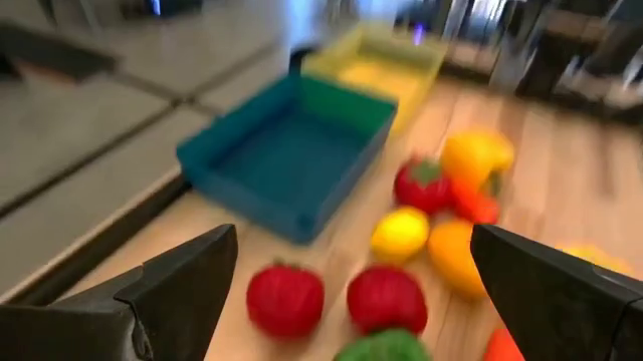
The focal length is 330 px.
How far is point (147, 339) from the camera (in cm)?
6.3
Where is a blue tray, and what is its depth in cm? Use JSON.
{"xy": [277, 160], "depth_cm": 45.8}
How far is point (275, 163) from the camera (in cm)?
45.5
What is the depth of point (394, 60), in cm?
68.2
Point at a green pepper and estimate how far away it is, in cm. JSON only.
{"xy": [392, 345], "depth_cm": 21.9}
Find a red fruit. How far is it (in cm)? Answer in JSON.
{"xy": [387, 306], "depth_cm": 25.8}
